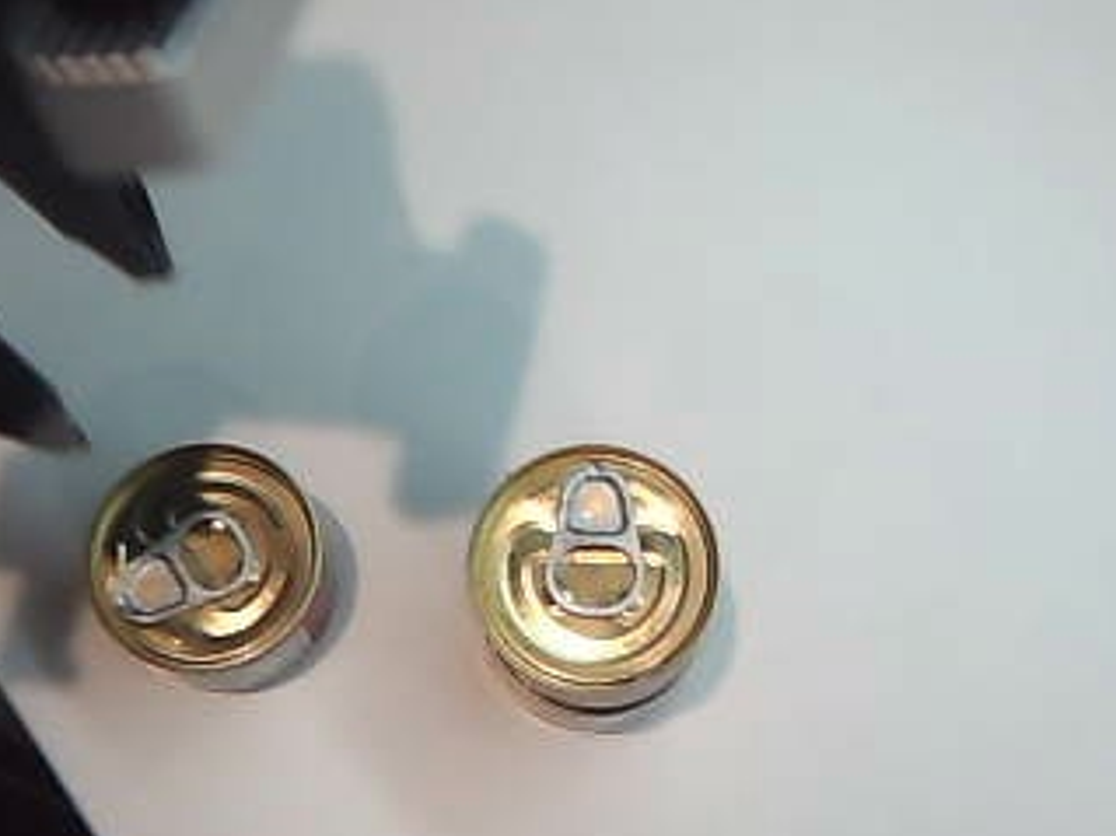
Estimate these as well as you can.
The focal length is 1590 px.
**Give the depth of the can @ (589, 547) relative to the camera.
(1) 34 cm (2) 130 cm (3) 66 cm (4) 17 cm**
(1) 34 cm

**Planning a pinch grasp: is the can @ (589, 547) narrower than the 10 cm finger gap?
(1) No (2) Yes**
(2) Yes

